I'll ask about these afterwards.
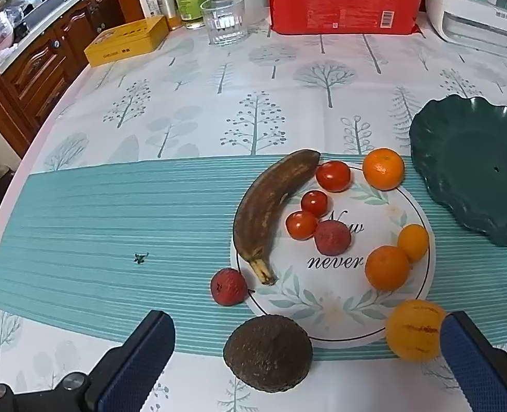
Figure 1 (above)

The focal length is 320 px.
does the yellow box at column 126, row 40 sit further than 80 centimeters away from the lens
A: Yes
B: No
B
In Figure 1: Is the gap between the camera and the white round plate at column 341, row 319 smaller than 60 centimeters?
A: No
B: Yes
B
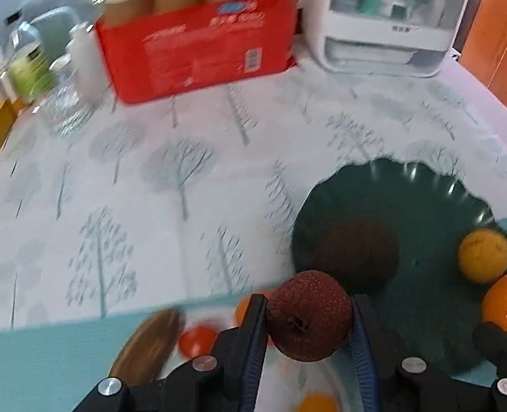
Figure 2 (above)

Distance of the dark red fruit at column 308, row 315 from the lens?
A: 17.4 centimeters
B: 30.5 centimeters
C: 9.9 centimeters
C
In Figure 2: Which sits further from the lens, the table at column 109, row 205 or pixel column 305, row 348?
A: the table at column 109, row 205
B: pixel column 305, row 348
A
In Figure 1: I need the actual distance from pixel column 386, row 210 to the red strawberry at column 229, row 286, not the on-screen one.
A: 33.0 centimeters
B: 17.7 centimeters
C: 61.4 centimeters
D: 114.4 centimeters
B
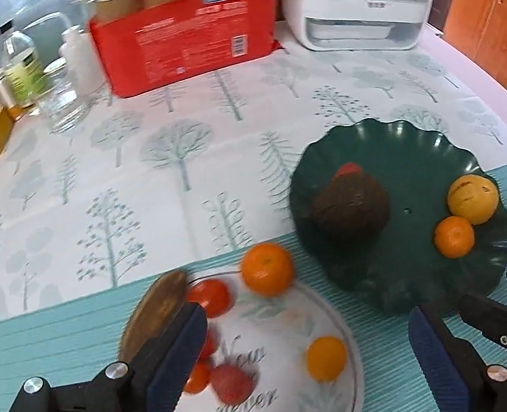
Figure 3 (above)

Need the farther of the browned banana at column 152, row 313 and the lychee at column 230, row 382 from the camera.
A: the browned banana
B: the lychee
A
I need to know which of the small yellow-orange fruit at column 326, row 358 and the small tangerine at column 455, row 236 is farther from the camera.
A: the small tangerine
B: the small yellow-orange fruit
A
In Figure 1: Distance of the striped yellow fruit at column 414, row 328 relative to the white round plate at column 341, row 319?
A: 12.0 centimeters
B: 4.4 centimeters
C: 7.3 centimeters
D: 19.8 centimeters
C
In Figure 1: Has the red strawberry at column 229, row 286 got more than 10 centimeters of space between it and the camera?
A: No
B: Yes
B
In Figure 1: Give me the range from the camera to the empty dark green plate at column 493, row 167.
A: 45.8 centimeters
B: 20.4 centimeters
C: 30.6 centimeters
C
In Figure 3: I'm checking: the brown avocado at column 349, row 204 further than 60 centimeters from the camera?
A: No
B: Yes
A
